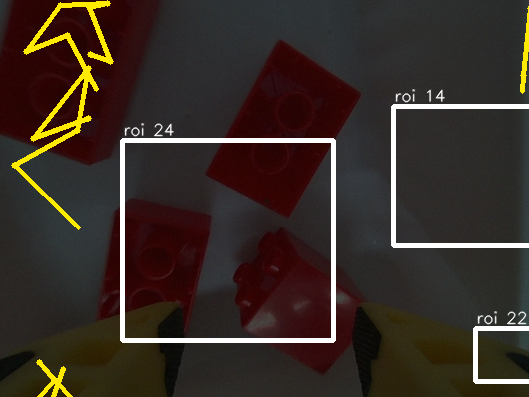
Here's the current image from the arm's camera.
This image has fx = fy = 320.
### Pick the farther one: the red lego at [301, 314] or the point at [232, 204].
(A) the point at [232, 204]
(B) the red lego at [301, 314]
A

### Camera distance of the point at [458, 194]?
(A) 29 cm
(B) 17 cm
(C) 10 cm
C

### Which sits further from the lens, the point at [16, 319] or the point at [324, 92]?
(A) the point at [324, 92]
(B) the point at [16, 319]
B

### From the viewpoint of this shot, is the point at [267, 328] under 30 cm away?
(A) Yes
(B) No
A

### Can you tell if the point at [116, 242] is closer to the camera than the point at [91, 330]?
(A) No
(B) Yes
A

